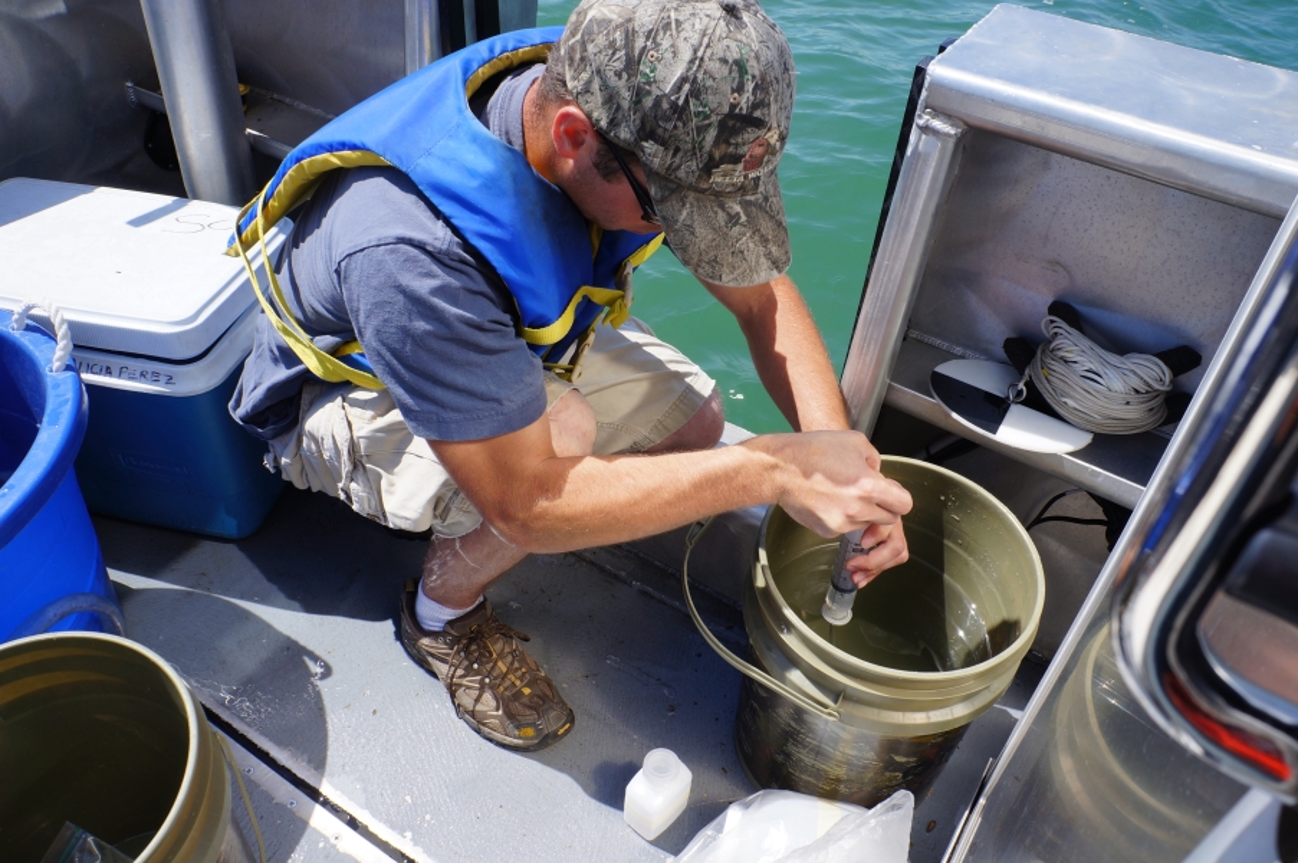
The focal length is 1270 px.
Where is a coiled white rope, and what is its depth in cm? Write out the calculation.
Pixel: (1097, 383)
Edge pixels: (1032, 358), (1166, 410)
Span in pixels = sqrt((1166 - 1032)^2 + (410 - 358)^2) = 144 px
Physical span ≈ 15.8 cm
Depth = focal length * physical span / span in pixels = 1270 * 15.8 / 144 = 139.3 cm
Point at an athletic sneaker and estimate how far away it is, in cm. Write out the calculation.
Pixel: (489, 676)
Edge pixels: (401, 599), (558, 738)
Span in pixels = sqrt((558 - 401)^2 + (738 - 599)^2) = 210 px
Physical span ≈ 25.6 cm
Depth = focal length * physical span / span in pixels = 1270 * 25.6 / 210 = 154.8 cm
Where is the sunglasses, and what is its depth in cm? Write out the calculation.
Pixel: (634, 184)
Edge pixels: (597, 130), (657, 223)
Span in pixels = sqrt((657 - 597)^2 + (223 - 130)^2) = 111 px
Physical span ≈ 10.9 cm
Depth = focal length * physical span / span in pixels = 1270 * 10.9 / 111 = 124.7 cm
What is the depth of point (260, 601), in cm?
166.2
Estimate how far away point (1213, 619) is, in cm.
70.8
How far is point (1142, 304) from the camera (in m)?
1.41
